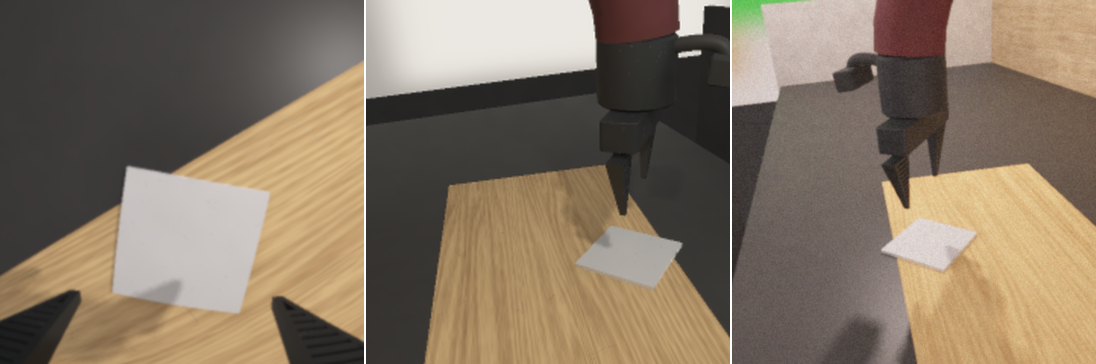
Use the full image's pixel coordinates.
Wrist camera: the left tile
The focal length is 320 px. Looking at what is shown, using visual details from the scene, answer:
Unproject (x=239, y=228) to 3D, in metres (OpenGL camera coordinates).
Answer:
(0.037, -0.030, -0.203)

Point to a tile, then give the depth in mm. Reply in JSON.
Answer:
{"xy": [187, 239], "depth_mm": 206}

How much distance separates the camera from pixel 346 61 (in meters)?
0.182

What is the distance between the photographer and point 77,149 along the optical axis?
0.202 meters

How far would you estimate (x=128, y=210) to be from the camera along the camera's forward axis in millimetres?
204

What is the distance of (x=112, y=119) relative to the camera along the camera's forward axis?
197mm

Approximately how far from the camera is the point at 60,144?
20.2cm

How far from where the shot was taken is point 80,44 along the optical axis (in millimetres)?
188

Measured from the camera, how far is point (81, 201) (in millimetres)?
209

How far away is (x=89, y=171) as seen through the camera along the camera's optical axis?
8.06 inches
